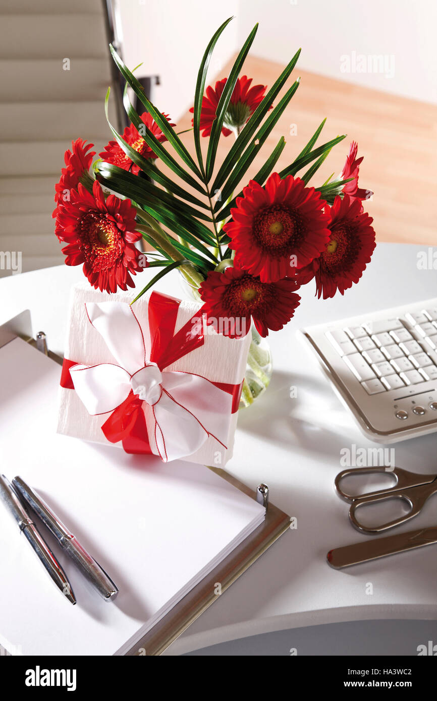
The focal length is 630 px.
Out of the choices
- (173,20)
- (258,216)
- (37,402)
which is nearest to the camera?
(258,216)

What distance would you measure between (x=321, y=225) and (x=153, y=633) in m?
0.37

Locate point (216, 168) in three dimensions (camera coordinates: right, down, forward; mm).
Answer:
(-8, -775, 2658)

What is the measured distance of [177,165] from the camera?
615 millimetres

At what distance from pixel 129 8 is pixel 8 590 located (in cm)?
233

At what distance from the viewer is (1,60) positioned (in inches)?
52.9

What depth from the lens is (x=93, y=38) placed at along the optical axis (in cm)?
133

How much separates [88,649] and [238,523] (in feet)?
0.58

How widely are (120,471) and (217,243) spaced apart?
0.85 feet

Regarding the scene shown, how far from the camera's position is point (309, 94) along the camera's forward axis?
3.20 m

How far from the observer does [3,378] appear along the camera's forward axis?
2.47ft

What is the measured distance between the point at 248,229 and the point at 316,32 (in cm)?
322

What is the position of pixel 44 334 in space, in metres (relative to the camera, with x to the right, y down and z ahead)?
(-0.22, -0.02, 0.80)

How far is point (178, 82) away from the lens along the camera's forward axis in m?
2.71

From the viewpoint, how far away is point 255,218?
1.64ft

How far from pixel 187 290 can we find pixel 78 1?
0.92m

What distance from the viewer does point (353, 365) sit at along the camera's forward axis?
77 cm

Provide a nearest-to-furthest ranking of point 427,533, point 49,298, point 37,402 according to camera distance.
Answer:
point 427,533
point 37,402
point 49,298

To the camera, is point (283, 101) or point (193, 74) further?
point (193, 74)

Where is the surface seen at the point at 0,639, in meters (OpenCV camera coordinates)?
(-0.18, 0.24, 0.52)

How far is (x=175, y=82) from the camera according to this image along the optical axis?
270 cm
